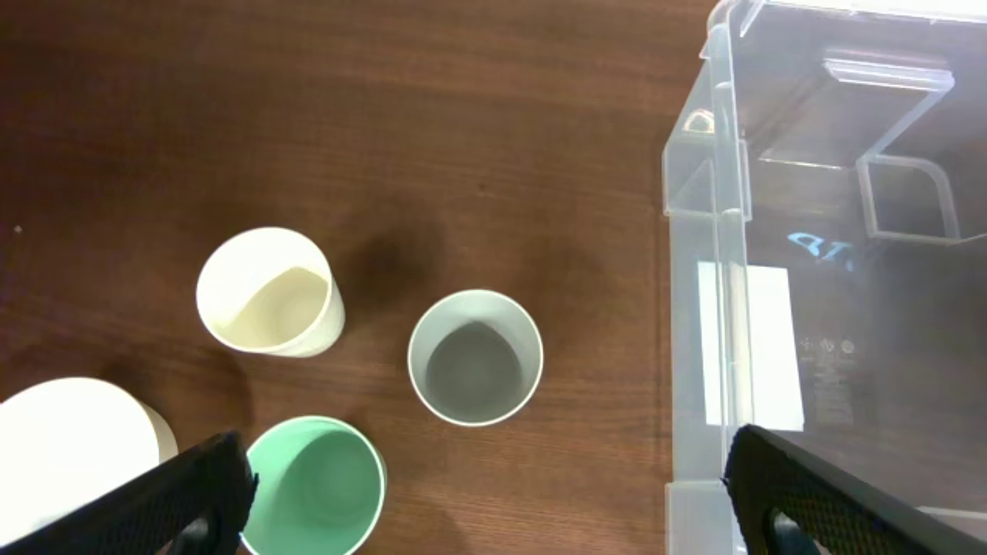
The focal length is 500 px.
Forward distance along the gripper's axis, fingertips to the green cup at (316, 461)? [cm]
~17.5 centimeters

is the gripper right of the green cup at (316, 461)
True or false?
true

